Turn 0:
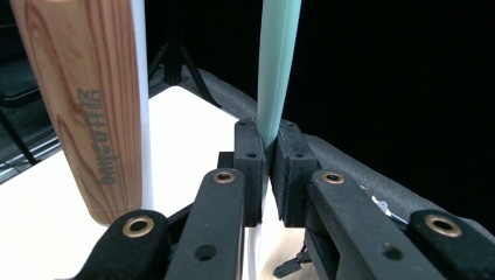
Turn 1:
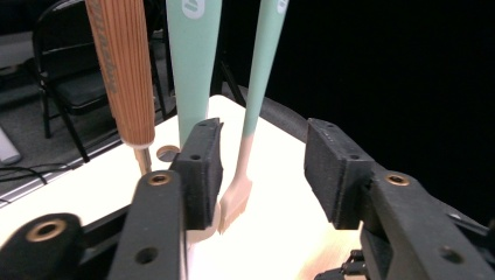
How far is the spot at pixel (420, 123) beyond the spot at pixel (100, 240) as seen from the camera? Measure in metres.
1.03m
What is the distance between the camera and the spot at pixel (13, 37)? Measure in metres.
1.26m
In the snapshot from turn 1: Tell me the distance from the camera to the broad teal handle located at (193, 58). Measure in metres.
0.09m
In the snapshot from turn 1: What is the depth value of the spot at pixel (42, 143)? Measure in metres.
1.26m
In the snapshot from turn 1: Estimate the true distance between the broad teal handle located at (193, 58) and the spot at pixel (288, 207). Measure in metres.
0.43m
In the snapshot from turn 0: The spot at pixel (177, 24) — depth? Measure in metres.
1.39m
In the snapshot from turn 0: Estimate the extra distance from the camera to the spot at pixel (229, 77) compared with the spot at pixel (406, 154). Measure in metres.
0.39m
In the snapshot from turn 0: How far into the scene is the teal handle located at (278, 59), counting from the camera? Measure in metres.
0.08m
